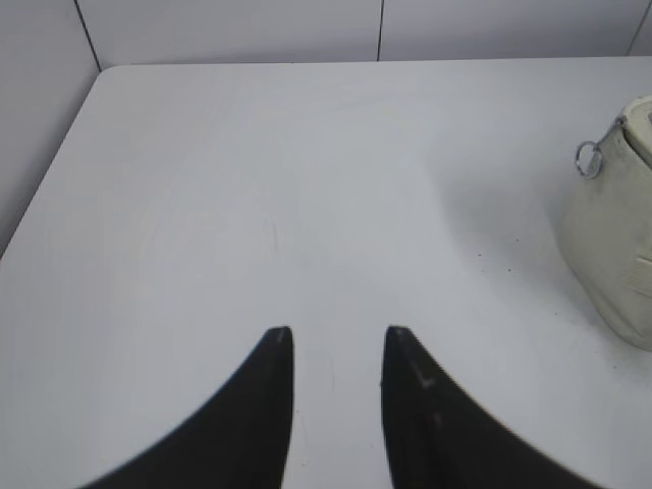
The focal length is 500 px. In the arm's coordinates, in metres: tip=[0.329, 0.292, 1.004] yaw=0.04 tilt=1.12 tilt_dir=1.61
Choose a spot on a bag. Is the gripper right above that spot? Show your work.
Bag: at (616, 234)
Where the gripper would land: below the image
Gap right in the image ≈ 0.209 m
Gap up in the image ≈ 0.192 m
Image right, in the arm's axes = (cos(yaw), sin(yaw)) = (cos(0.04), sin(0.04)) = (0.999, 0.040)
Image up, in the arm's axes = (-sin(yaw), cos(yaw)) = (-0.040, 0.999)
Move = gap right × image right + gap up × image up = 0.209 × (0.999, 0.040) + 0.192 × (-0.040, 0.999) = (0.201, 0.200) m
New position = tip + move = (0.329, 0.292) + (0.201, 0.200) = (0.530, 0.492) m
Distance to move = √(0.201² + 0.200²) = 0.284 m
Lined up (within 0.02 m)? 0.284 ≥ 0.02, so no
